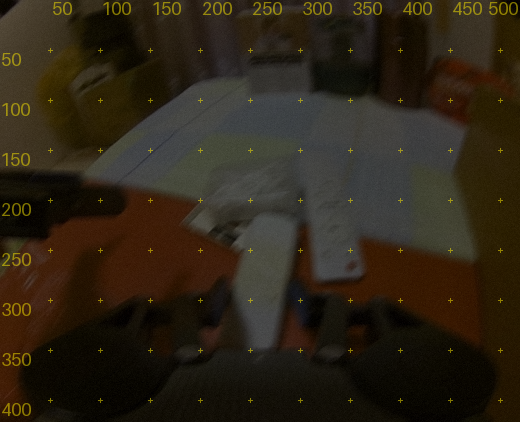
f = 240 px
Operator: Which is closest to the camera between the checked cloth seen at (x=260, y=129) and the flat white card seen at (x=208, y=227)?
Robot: the flat white card
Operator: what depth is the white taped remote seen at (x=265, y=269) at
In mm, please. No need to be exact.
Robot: 140 mm
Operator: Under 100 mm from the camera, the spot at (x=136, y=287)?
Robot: no
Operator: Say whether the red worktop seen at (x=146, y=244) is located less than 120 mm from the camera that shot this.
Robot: no
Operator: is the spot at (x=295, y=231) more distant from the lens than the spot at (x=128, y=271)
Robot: no
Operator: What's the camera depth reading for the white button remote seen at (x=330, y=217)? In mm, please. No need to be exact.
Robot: 196 mm
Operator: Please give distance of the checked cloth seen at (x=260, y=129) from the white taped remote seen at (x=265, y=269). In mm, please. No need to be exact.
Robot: 258 mm
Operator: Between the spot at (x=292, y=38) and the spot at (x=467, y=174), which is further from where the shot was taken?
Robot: the spot at (x=292, y=38)
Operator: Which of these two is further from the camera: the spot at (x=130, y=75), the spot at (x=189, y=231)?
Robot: the spot at (x=130, y=75)
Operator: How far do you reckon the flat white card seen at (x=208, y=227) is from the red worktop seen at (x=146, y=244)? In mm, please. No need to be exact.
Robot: 66 mm
